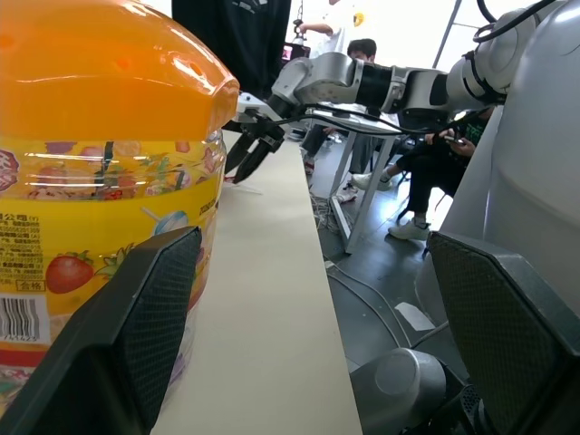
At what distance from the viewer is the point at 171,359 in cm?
7.8

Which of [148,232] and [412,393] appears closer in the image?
[148,232]

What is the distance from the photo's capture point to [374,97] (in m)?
0.486

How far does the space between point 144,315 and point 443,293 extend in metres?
0.074

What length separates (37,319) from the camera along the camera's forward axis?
0.125 m

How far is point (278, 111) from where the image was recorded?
503 millimetres

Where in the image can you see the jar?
(90, 136)

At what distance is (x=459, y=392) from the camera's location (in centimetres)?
34.3

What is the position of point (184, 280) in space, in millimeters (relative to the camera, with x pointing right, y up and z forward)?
(-26, -15, 87)

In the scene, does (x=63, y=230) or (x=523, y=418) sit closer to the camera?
(x=523, y=418)

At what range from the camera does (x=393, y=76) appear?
0.474 m

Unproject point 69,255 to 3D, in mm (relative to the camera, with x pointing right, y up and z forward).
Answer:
(-73, -12, 117)

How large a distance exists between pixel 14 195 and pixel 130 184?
0.032m

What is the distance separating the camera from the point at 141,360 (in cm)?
6.4

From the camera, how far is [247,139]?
49.6cm

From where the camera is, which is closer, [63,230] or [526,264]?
[526,264]

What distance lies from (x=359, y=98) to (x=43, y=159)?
1.479ft

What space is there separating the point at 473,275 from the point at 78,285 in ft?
0.402
